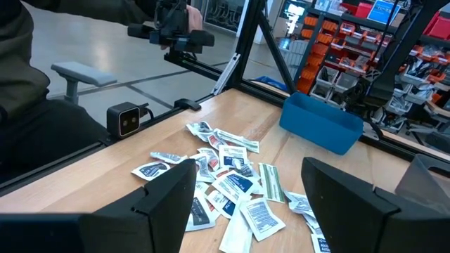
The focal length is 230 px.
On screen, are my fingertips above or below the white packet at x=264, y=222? In the frame, the fingertips are above the white packet at x=264, y=222.
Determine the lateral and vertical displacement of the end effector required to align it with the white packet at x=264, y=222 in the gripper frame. Move 4.0 centimeters right and 17.1 centimeters down.
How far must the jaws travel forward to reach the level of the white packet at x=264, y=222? About 14.3 centimeters.
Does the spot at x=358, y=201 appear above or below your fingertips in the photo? In the photo, the spot at x=358, y=201 is below the fingertips.
